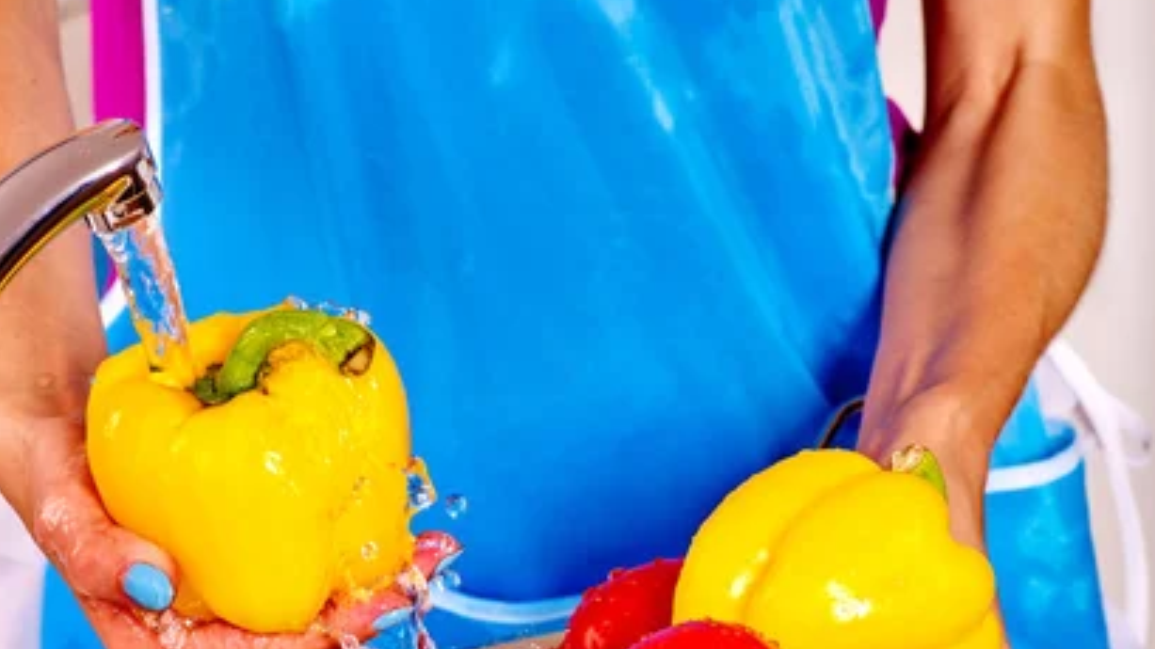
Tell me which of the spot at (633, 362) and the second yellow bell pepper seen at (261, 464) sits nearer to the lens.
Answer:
the second yellow bell pepper seen at (261, 464)
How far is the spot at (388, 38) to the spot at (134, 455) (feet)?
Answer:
~1.3 ft
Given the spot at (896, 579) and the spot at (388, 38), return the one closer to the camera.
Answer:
the spot at (896, 579)
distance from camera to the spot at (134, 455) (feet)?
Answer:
~4.1 ft
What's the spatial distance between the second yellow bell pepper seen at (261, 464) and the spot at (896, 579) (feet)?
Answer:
~0.7 ft
